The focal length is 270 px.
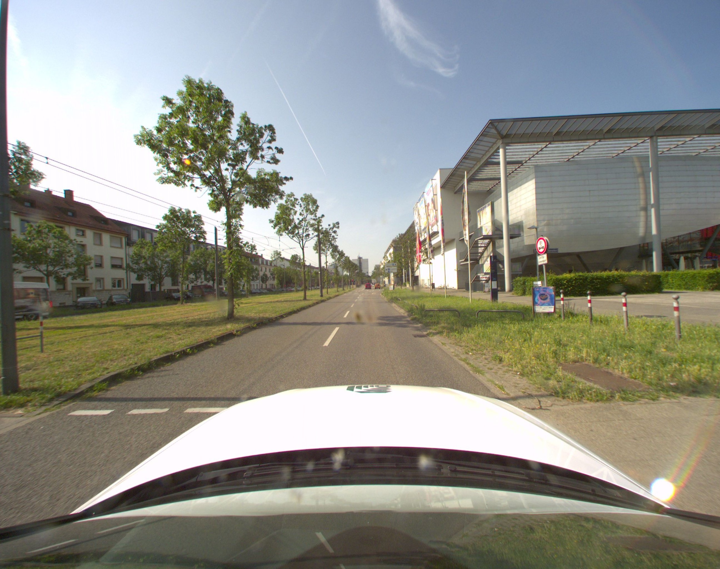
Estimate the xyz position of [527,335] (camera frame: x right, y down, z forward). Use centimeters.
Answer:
(399, 127, 662)

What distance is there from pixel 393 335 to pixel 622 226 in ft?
117

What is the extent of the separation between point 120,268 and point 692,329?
56.6 metres

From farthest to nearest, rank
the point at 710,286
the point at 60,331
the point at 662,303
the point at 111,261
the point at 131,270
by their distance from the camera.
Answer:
the point at 111,261, the point at 131,270, the point at 710,286, the point at 662,303, the point at 60,331

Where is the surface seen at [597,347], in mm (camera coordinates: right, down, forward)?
(4378, 1208, 5085)

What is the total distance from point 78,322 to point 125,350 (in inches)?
432

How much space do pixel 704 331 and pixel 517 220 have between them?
31110 mm

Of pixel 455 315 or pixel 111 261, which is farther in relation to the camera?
pixel 111 261

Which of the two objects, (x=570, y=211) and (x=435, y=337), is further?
(x=570, y=211)

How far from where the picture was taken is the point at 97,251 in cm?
3754

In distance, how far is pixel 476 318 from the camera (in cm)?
993

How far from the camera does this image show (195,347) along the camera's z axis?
6.38 metres

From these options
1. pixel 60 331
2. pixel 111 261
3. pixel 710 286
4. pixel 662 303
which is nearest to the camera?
pixel 60 331

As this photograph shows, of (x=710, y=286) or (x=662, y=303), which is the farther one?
(x=710, y=286)

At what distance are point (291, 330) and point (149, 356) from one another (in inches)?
166

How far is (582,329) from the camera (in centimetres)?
717

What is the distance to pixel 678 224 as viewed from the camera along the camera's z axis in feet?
97.1

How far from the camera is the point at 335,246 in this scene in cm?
3669

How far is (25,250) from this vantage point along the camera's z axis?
2257 cm

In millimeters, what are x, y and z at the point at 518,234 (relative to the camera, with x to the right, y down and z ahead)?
(17062, -5300, 30013)

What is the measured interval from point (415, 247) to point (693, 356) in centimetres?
3536

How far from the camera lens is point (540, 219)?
29.5 m

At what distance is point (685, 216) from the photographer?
29.5m
